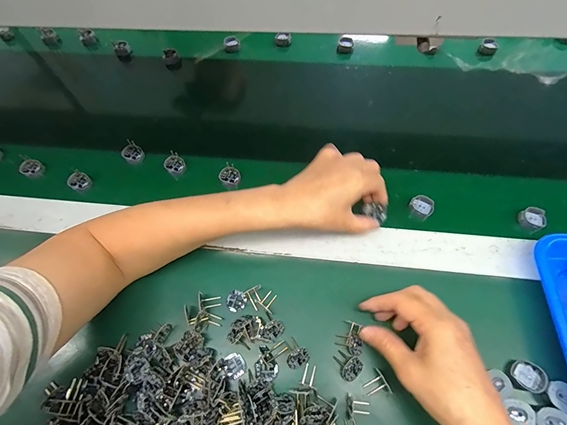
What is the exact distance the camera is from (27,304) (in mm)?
250

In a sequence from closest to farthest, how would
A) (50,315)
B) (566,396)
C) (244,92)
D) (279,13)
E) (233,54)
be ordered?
1. (279,13)
2. (50,315)
3. (566,396)
4. (233,54)
5. (244,92)

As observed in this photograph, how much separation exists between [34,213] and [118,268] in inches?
7.76

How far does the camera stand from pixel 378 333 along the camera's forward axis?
299 mm

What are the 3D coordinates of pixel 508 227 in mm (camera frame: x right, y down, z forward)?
(295, 19, 415)

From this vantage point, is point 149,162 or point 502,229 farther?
point 149,162

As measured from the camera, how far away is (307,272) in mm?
394

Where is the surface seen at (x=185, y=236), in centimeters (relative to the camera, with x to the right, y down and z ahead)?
(-10.3, 2.6, 33.5)

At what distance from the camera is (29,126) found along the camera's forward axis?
100.6 cm

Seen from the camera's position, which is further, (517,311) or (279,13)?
(517,311)

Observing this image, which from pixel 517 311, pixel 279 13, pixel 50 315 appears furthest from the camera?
pixel 517 311

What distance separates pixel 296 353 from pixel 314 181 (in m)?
0.18

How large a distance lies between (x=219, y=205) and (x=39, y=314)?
173 mm

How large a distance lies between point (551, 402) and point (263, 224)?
317 mm

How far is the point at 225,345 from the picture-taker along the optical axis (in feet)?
1.15

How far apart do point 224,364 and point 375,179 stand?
0.26 m

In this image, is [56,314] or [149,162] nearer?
[56,314]

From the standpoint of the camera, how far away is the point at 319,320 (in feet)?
1.27

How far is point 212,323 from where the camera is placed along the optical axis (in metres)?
0.35

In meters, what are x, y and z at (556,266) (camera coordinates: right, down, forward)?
(0.304, 0.060, 0.352)

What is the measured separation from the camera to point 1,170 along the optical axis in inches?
19.12

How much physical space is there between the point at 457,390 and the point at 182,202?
30.1cm

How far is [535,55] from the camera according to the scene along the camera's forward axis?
639mm
